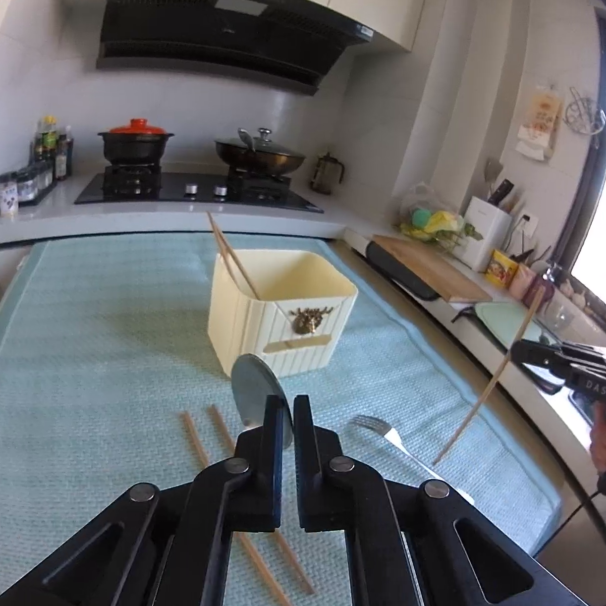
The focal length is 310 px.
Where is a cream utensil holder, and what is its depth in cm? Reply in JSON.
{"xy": [293, 327], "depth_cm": 35.0}
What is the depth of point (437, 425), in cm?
38.7
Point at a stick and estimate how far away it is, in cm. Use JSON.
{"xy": [189, 421], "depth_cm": 31.5}
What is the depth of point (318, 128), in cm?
118.0
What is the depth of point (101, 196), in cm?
66.7
